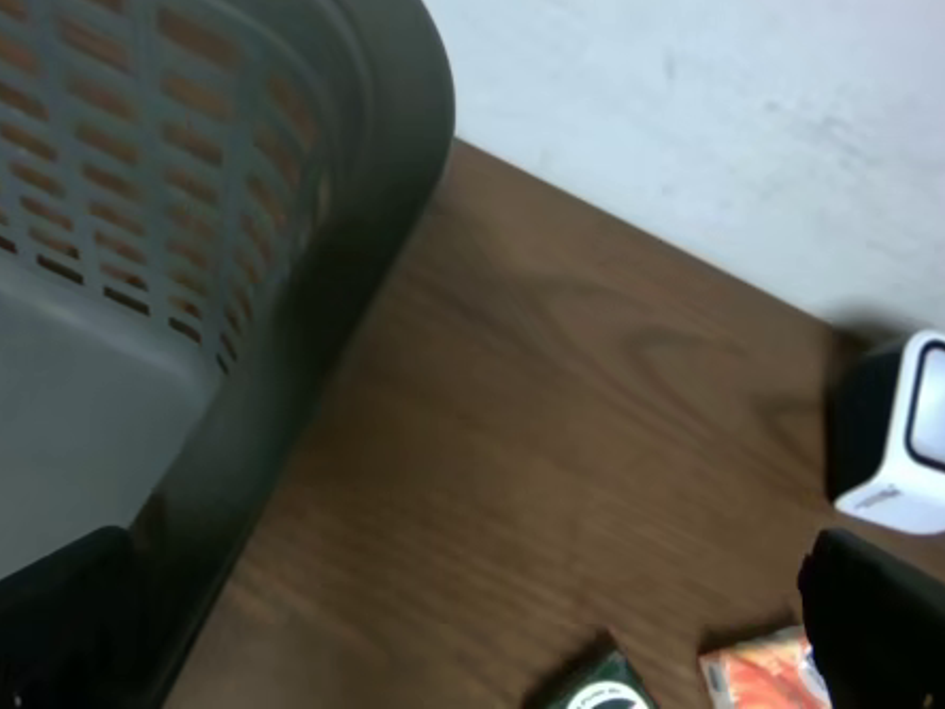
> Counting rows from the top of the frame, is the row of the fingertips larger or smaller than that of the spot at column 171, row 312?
larger
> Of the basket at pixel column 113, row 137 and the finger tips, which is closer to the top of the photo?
the basket at pixel column 113, row 137
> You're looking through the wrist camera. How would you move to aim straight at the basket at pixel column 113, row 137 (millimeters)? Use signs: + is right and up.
[-125, 25]
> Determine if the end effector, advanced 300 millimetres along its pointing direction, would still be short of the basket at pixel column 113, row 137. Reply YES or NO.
NO
